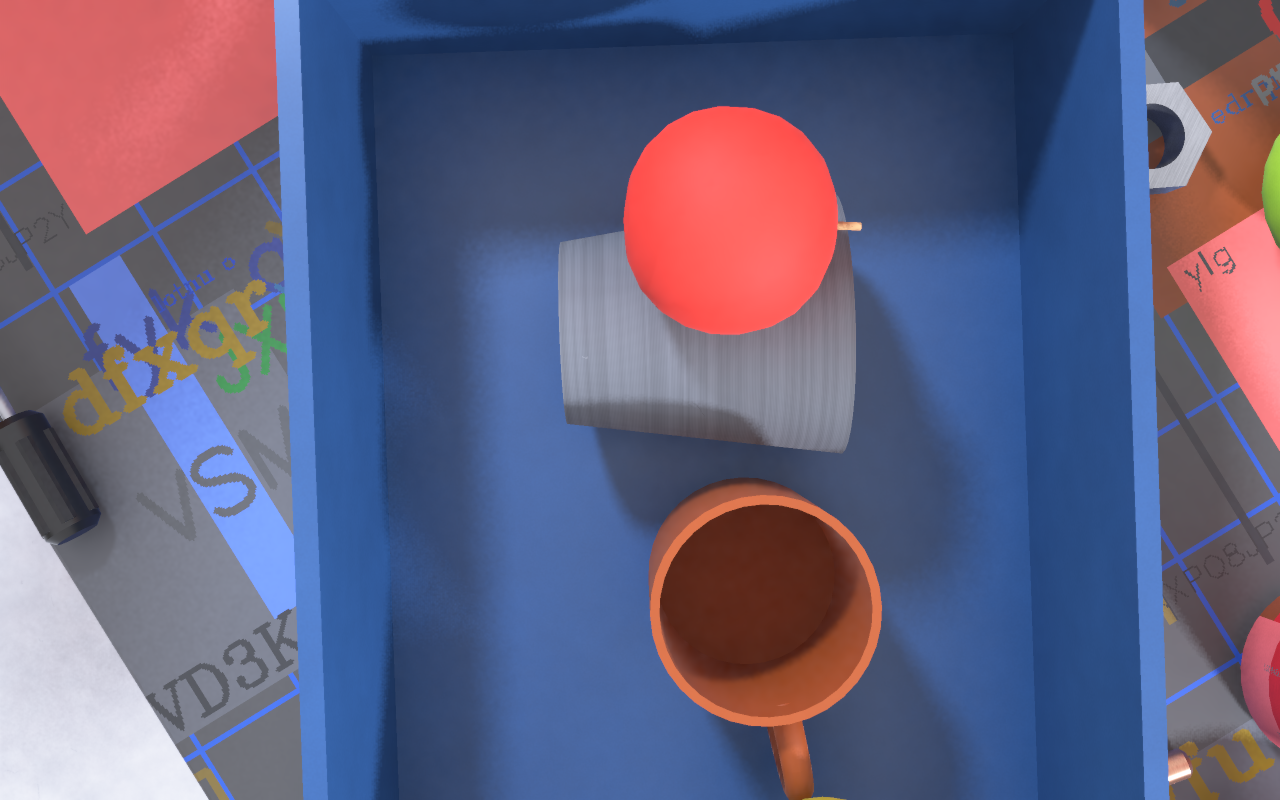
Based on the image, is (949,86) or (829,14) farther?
(949,86)

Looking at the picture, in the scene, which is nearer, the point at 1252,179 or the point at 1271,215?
the point at 1271,215

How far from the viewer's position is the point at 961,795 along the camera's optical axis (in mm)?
538

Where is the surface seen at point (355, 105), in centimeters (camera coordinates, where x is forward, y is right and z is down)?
(50.0, -10.2, -10.5)

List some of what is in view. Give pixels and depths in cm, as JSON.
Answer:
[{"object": "screwdriver", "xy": [44, 476], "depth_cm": 51.7}, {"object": "cup", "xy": [700, 370], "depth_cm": 45.6}]

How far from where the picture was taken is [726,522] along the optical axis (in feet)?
1.749

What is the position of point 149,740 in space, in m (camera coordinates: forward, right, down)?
(1.373, -0.481, 0.334)

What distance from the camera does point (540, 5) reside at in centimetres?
47.5

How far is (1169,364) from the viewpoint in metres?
0.540

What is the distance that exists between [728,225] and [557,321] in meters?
0.159

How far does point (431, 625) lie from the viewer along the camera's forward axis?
53.7 centimetres

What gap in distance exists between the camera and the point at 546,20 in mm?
494

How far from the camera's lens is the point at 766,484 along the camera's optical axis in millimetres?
501

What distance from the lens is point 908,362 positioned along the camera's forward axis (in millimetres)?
537

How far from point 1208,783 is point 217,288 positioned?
16.83 inches

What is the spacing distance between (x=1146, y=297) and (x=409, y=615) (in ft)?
0.954

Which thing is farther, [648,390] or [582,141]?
[582,141]

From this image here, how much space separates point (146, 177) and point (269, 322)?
7.3cm
